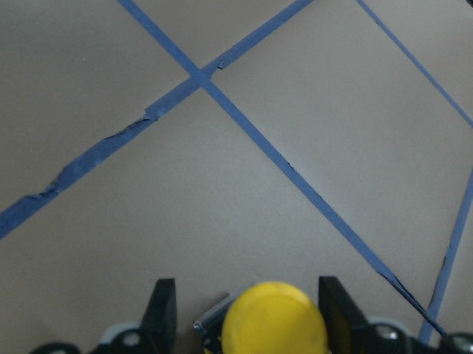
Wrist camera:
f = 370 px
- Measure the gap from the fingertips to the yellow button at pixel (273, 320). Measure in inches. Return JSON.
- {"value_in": 1.2}
